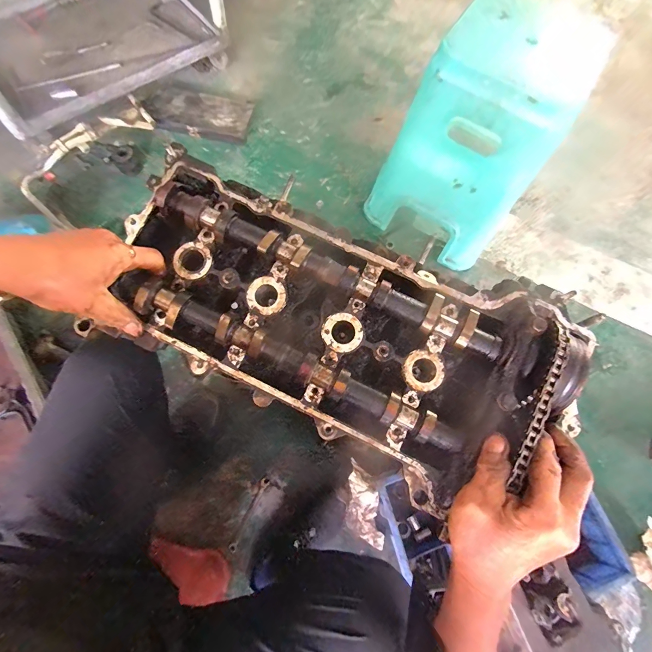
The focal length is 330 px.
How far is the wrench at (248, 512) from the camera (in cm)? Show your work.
Opposite edges: (266, 476), (227, 549)
True span parallel to the image plane ≈ 18.8 cm
Span in pixels = √((266 - 227)² + (549 - 476)²) = 83 px
Depth = focal length × true span / span in pixels = 330 × 18.8 / 83 = 74.7 cm
